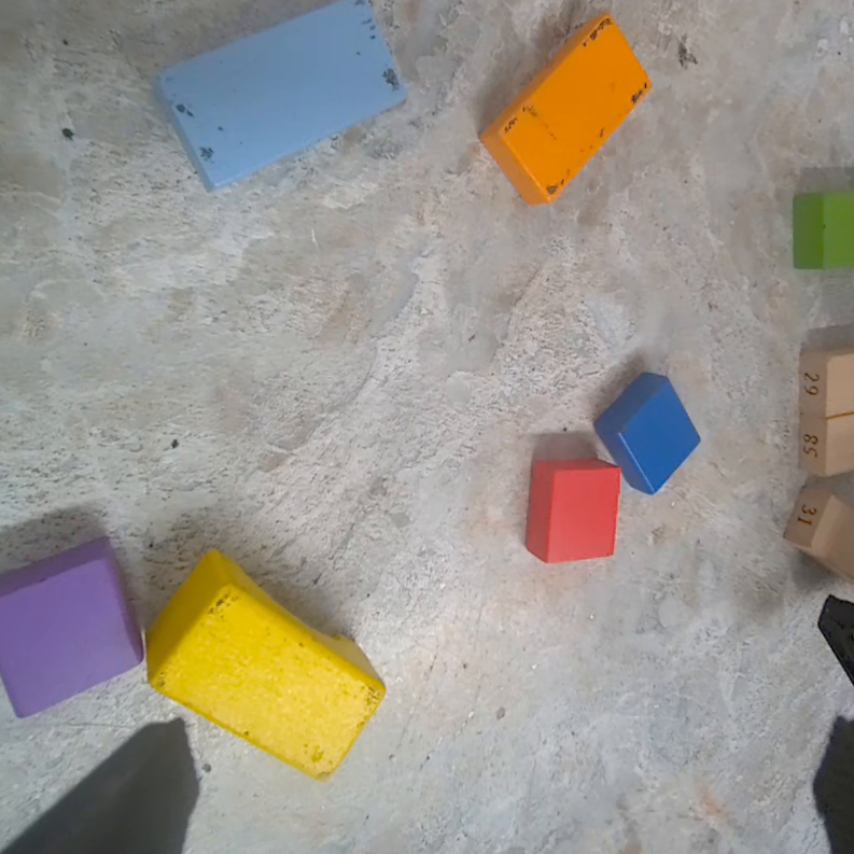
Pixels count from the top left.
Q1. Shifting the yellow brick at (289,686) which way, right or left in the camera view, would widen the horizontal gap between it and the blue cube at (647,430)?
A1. left

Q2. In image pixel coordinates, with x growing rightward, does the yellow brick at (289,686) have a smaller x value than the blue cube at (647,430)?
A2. yes

